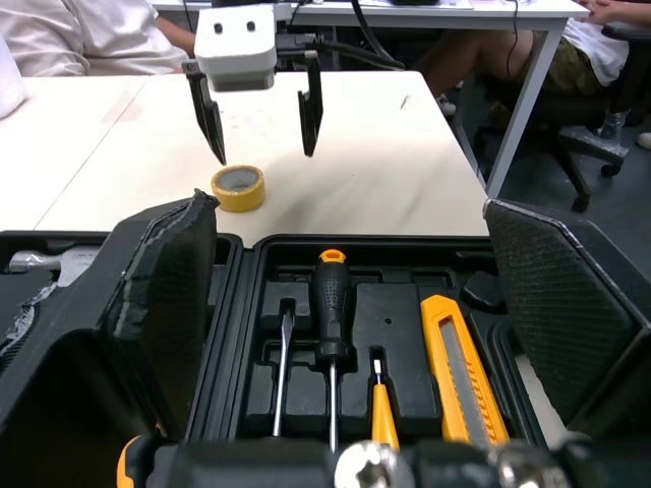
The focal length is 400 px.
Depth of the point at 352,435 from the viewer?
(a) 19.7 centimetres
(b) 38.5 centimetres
(a)

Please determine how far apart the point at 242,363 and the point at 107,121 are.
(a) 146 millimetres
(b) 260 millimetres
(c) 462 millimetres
(c)

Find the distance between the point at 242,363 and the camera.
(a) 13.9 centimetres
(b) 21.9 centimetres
(b)

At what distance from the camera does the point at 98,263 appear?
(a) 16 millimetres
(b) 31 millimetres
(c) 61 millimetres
(c)

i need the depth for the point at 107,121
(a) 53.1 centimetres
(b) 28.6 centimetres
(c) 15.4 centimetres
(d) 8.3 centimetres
(a)

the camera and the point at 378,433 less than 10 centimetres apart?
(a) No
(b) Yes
(a)

